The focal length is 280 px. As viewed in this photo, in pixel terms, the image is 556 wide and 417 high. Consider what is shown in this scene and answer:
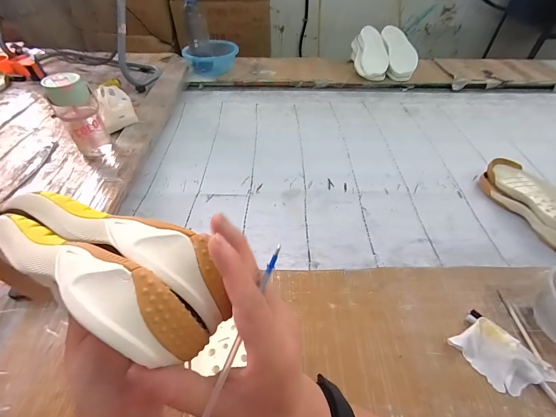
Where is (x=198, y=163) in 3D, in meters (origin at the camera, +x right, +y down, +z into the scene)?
(-0.224, -0.127, 0.798)

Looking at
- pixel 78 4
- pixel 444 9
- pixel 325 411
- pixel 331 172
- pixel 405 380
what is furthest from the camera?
pixel 444 9

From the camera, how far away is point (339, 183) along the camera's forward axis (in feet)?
2.40

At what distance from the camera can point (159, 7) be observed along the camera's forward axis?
1.88 meters

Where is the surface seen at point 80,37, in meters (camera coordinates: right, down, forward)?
(-1.127, -0.976, 1.614)

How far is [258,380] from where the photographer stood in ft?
0.49

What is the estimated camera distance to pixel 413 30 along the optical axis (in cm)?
229.2

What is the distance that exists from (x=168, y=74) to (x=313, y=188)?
77.5cm

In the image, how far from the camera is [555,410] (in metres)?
0.37

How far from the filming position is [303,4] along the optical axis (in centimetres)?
217.0

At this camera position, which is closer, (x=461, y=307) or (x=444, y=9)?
(x=461, y=307)

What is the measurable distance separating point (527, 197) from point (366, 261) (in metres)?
0.44

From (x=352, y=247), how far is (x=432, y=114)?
27.60 inches

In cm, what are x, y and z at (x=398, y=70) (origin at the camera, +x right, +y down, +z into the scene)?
(48.1, -55.1, 112.7)

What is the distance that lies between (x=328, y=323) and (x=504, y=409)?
0.803ft

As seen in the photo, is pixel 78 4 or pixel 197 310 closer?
pixel 197 310

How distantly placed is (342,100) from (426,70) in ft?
1.40

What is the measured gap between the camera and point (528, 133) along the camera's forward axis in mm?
925

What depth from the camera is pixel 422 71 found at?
1174mm

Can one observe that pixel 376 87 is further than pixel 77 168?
Yes

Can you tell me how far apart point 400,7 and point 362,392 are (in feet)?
8.77

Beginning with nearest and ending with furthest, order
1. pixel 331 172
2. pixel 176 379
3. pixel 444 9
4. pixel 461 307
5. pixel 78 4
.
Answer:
pixel 176 379 → pixel 461 307 → pixel 331 172 → pixel 78 4 → pixel 444 9

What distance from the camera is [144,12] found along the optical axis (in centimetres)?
188.2
